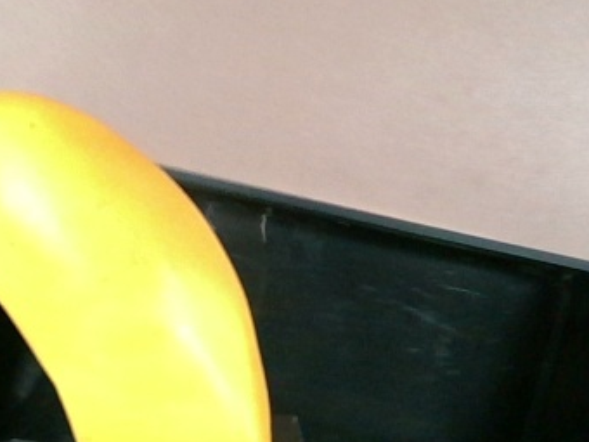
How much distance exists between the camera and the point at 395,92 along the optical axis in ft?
1.136

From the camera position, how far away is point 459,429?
360mm

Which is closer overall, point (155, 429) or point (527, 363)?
point (155, 429)

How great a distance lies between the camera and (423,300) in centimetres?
35.4

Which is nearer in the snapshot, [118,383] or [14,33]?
[118,383]

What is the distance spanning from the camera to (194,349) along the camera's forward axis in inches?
4.53

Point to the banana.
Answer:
(111, 321)

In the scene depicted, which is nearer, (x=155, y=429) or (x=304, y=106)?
(x=155, y=429)

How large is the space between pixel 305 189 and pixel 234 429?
23.6cm

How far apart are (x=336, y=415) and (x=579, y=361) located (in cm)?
12.3

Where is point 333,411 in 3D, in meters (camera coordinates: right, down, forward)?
(0.020, 0.100, 0.357)

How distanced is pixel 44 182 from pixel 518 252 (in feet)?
0.914

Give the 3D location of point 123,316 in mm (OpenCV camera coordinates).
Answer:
(-29, 16, 112)

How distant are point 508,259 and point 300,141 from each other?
0.402 feet

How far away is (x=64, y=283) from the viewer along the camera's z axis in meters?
0.111

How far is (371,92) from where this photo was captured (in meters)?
0.346

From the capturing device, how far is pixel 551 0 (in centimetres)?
34.5

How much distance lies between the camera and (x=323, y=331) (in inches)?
13.90
